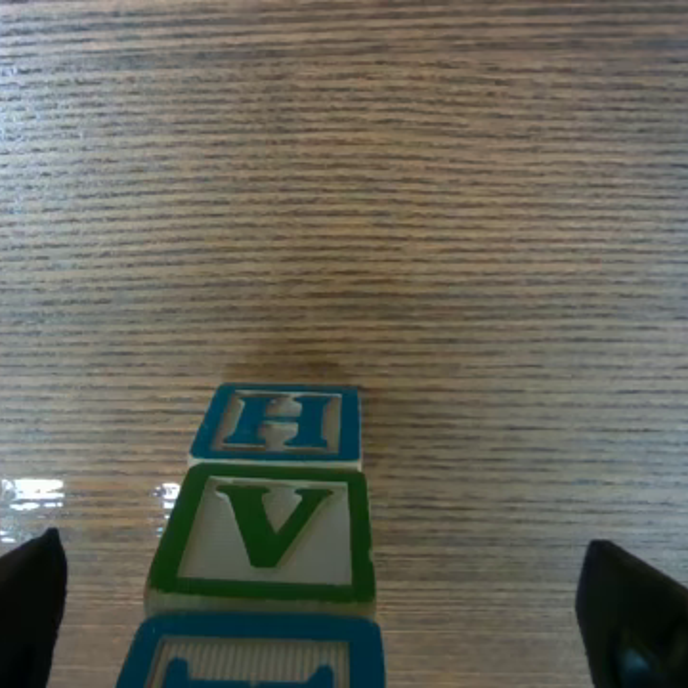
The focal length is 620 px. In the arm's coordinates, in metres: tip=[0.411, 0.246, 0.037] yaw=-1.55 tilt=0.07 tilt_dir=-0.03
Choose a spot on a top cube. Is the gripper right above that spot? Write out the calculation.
Top cube: pixel (274, 423)
Where the gripper would land: (321, 429)
Gap right in the image ≈ -0.008 m
Gap up in the image ≈ 0.013 m
Image right, in the arm's axes = (cos(yaw), sin(yaw)) = (cos(-1.55), sin(-1.55)) = (0.021, -1.000)
Image up, in the arm's axes = (-sin(yaw), cos(yaw)) = (1.000, 0.021)
Move = gap right × image right + gap up × image up = -0.008 × (0.021, -1.000) + 0.013 × (1.000, 0.021) = (0.013, 0.008) m
Goal = tip + move = (0.411, 0.246) + (0.013, 0.008) = (0.424, 0.254) m
Distance to move = √(0.013² + 0.008²) = 0.015 m
Lined up (within 0.02 m)? 0.015 < 0.02, so yes
